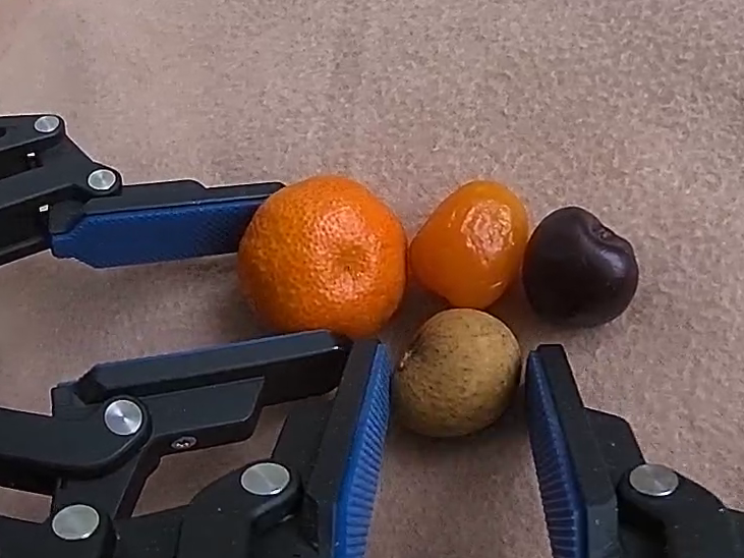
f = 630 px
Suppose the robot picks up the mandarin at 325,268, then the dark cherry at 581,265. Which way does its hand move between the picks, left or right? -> right
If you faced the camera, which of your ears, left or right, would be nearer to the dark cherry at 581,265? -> left
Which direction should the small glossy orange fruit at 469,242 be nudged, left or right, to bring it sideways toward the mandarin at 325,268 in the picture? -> left
